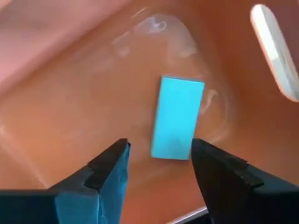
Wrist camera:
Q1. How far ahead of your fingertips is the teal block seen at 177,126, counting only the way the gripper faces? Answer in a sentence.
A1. Along the tool axis, the teal block seen at 177,126 sits beyond the tool tip by 4.4 cm.

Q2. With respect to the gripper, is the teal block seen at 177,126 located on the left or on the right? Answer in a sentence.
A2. From the hand's current position, the teal block seen at 177,126 is to the right.

